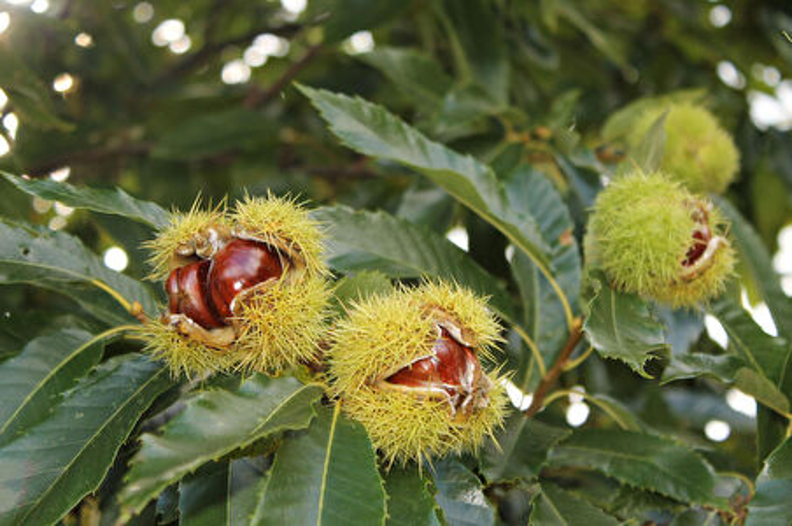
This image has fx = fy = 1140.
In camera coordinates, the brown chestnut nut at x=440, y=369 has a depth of 41.1 cm.
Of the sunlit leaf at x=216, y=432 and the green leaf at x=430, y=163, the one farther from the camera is the green leaf.
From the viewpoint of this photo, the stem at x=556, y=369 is 52.2 cm away.
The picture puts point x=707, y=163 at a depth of 65.7 cm.
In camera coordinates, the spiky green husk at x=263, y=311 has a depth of 42.0 cm.
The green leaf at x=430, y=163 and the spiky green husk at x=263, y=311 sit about 12.0 cm from each other.
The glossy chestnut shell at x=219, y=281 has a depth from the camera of 42.4 cm.
